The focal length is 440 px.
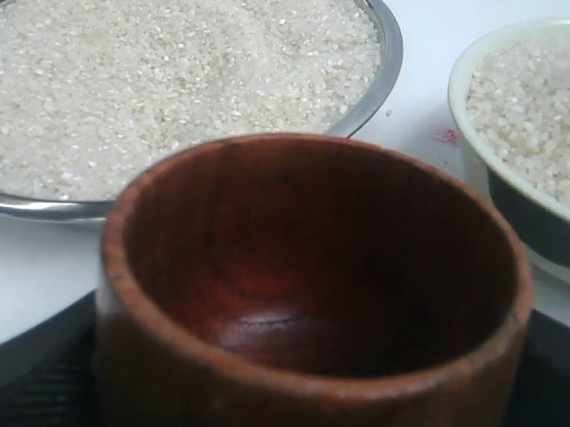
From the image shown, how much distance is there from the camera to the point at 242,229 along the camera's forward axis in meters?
0.109

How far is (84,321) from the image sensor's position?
0.083m

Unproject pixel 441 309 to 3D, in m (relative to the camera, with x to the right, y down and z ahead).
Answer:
(0.035, 0.026, 0.100)

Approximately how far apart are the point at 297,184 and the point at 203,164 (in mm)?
25

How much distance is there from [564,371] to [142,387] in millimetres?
65

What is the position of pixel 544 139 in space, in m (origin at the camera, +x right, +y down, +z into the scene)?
(0.087, -0.019, 0.148)

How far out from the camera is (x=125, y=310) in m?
0.062

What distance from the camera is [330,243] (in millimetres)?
115

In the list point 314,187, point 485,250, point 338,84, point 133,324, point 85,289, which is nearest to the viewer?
point 133,324

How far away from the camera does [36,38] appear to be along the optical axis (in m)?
0.208

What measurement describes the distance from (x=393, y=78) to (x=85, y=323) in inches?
6.56

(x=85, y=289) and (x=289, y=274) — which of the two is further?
(x=85, y=289)

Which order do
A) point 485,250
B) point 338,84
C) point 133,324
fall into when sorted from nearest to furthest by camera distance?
1. point 133,324
2. point 485,250
3. point 338,84

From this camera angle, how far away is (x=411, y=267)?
0.349 feet

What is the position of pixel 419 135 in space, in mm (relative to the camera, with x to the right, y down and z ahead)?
(67, -30, 217)

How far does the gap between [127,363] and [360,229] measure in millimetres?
66

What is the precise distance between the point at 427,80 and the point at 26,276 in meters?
0.219

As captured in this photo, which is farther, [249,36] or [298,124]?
[249,36]

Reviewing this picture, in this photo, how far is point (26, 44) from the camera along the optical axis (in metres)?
0.205

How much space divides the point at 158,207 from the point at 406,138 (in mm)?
156

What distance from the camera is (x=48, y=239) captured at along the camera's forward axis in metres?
0.175

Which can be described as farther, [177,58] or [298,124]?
[177,58]

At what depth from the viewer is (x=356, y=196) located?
110 mm
